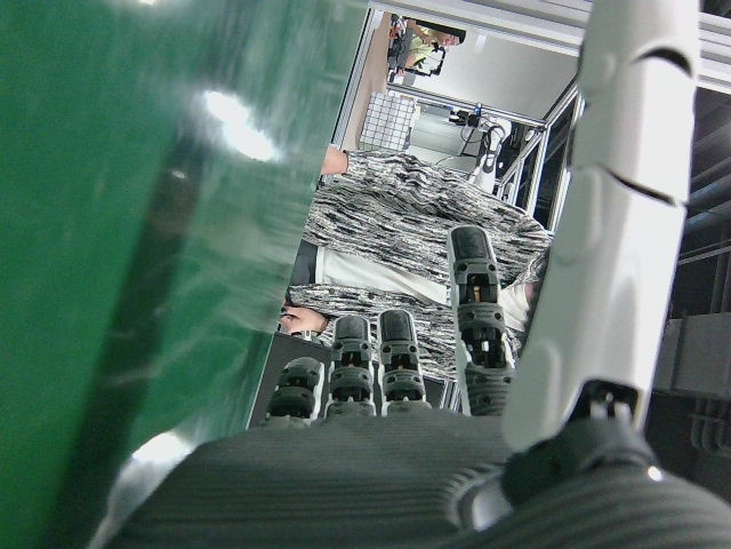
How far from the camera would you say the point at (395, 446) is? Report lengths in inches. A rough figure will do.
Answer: approx. 5 in
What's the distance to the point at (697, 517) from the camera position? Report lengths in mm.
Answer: approx. 95 mm
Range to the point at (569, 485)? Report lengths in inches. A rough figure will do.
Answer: approx. 4 in
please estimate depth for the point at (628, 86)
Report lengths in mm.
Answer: approx. 136 mm
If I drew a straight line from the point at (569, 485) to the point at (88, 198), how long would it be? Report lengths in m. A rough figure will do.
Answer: approx. 0.15 m
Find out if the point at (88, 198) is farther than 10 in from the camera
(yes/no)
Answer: no
